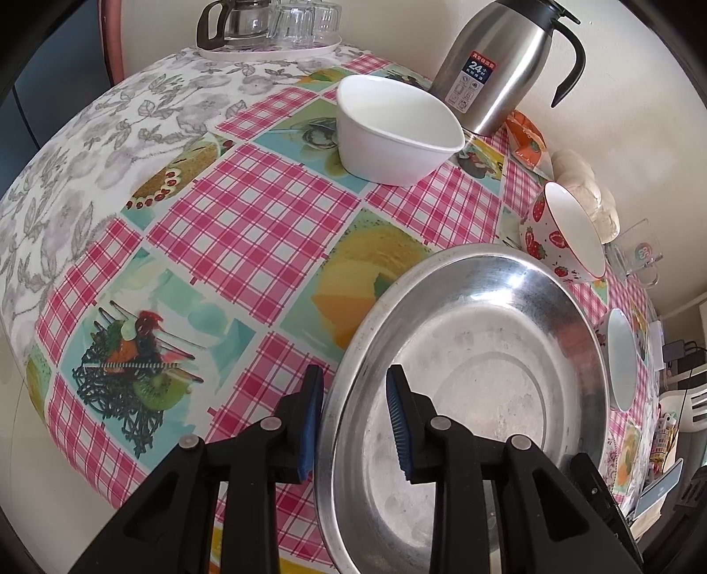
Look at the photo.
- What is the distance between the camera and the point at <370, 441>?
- 11.6 cm
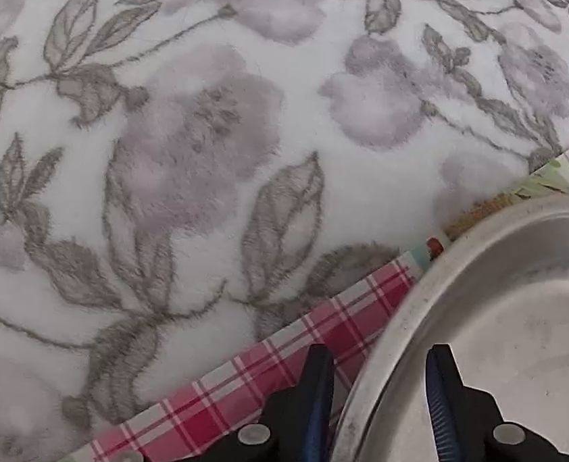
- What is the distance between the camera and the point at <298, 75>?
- 16.1 cm
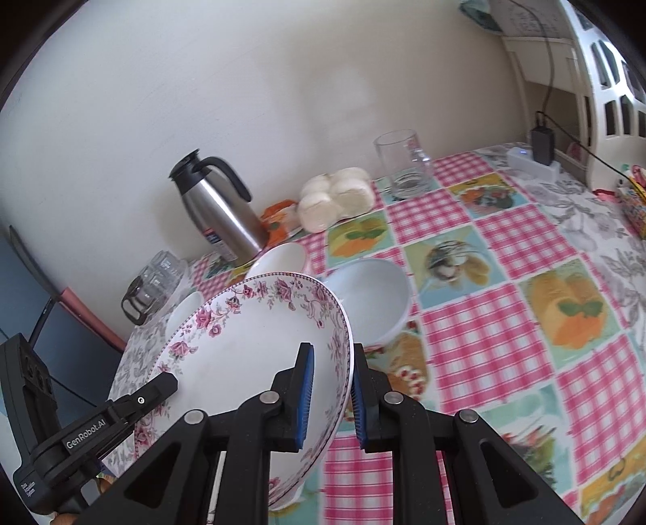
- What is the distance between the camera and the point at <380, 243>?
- 37.4 cm
